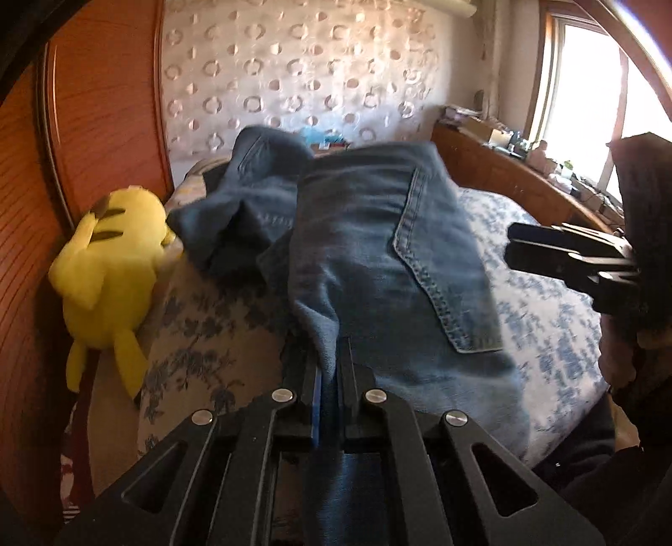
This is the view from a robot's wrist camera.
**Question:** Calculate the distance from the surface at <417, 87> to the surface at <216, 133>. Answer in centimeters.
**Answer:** 177.4

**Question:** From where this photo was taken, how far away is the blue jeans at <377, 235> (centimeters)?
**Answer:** 13.9

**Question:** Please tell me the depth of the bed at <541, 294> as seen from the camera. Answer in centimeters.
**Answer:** 26.2

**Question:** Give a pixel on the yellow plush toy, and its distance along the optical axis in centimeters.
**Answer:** <109, 269>, 36.0 centimeters

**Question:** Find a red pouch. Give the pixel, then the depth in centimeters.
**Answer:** Not in the image.

